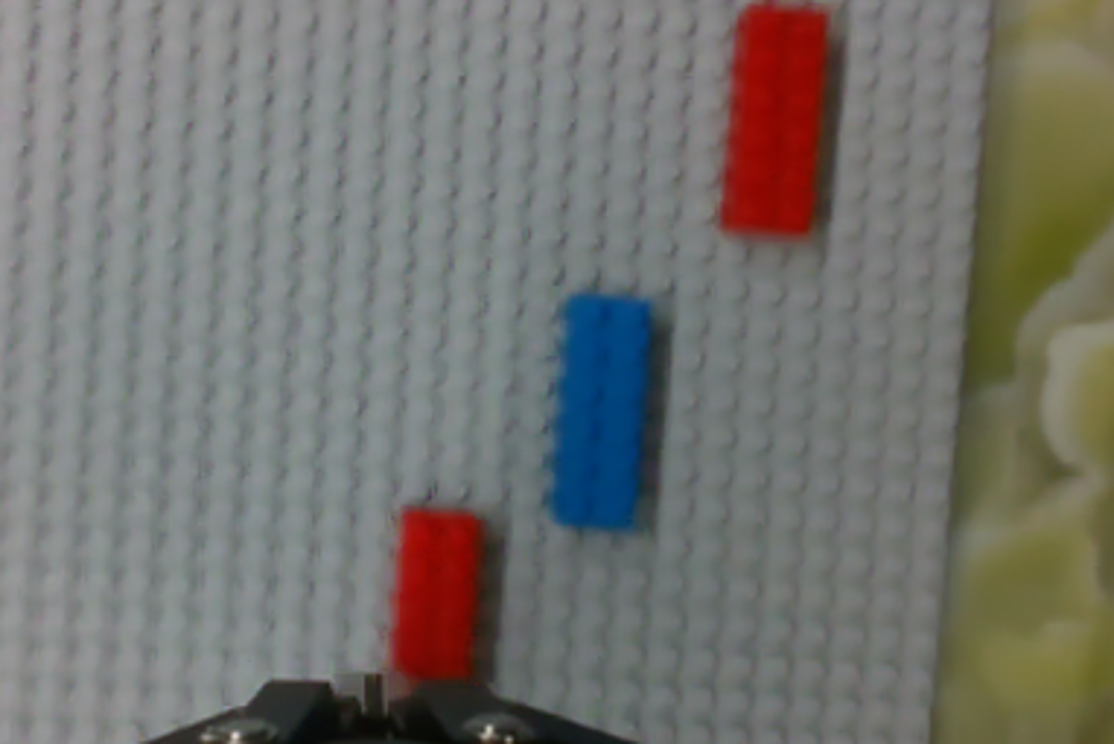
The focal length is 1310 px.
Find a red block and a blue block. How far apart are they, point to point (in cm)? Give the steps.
Red block: at (780, 68), depth ≈ 27.0 cm
Blue block: at (605, 319), depth ≈ 26.9 cm
Offset in the image plane ≈ 6.2 cm
Depth offset = 27.0 - 26.9 = 0.1 cm
Total distance = sqrt(offset in the image plane^2 + depth offset^2) = sqrt(6.2^2 + 0.1^2) = 6.2 cm
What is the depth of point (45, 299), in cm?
26.6
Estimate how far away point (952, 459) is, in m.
0.286
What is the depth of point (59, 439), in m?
0.269
